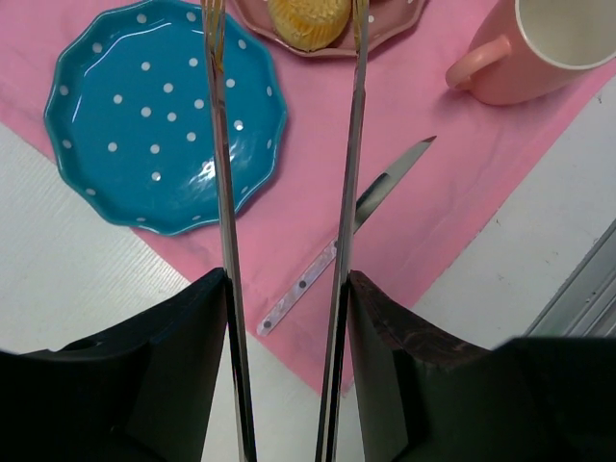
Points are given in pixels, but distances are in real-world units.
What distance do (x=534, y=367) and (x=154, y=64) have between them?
1.192 feet

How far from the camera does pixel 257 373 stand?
0.34m

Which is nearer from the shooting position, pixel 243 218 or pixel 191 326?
pixel 191 326

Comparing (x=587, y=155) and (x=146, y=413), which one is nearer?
(x=146, y=413)

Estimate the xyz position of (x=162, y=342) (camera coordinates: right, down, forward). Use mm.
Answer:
(-29, 23, 80)

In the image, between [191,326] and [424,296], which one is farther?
[424,296]

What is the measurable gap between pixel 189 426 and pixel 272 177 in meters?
0.26

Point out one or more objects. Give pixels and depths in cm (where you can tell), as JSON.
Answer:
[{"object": "empty blue dotted plate", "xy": [144, 115], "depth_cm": 32.4}, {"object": "bread", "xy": [308, 21], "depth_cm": 28.9}, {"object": "pink plate", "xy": [397, 27], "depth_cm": 31.9}, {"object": "pink placemat", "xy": [462, 164], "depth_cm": 33.8}, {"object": "cup", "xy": [568, 58]}]

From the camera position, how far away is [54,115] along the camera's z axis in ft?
1.02

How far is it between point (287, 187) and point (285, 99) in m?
0.08

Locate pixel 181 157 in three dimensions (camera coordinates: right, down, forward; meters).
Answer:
(-0.103, -0.067, 0.325)

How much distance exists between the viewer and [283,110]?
31.2 centimetres

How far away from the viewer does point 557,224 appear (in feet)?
1.13

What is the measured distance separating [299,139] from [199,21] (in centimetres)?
13.0

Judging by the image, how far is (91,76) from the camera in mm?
321

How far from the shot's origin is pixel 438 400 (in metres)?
0.05

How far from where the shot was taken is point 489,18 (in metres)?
0.27

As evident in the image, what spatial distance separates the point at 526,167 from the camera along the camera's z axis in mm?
339
